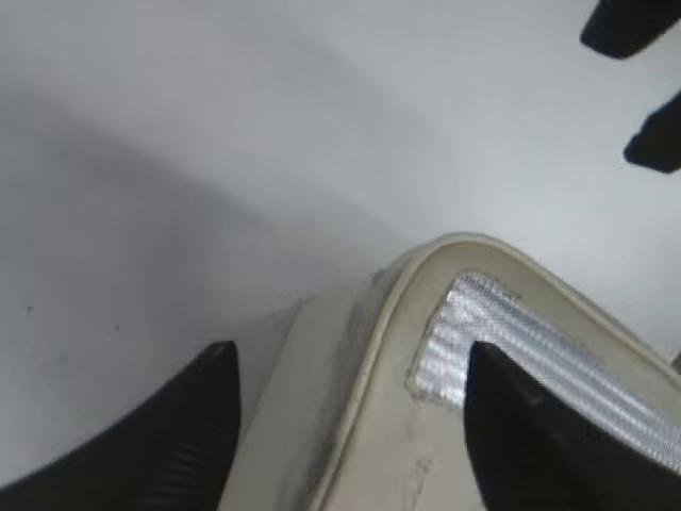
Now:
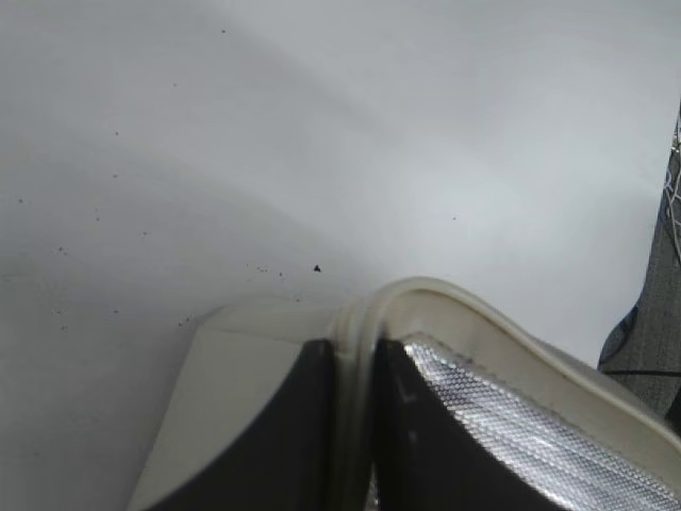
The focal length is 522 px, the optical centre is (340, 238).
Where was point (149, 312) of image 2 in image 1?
[277, 271]
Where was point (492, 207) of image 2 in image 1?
[566, 219]
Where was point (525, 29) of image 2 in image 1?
[606, 68]
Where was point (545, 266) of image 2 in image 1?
[617, 276]
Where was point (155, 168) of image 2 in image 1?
[290, 166]
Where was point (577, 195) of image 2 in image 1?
[653, 216]
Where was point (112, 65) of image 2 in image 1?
[266, 91]
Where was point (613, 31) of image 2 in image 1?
out of view
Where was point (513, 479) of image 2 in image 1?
on the gripper
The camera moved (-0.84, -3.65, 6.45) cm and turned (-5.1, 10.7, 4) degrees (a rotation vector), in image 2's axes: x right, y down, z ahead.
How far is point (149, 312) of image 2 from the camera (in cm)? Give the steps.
In image 1: (277, 271)
Lens distortion: small
Without the rotation = (277, 271) rotated by (5.1, -10.7, -4) degrees = (176, 233)
Parallax in y = 233 - 312 = -79 px
Pixels from centre = 233 - 238 = -5 px
Depth = (focal length * move down - pixels from centre * move ahead) / parallax = (522 * (-3.65) - (-5) * 6.45) / (-79) = (-1905.3 - (-32.25)) / (-79) = -1873.05 / (-79) = 23.7 cm
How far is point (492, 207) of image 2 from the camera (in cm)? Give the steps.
In image 1: (566, 219)
Lens distortion: small
Without the rotation = (566, 219) rotated by (5.1, -10.7, -4) degrees = (456, 163)
Parallax in y = 163 - 207 = -44 px
Pixels from centre = 163 - 238 = -75 px
Depth = (focal length * move down - pixels from centre * move ahead) / parallax = (522 * (-3.65) - (-75) * 6.45) / (-44) = (-1905.3 - (-483.75)) / (-44) = -1421.55 / (-44) = 32.3 cm
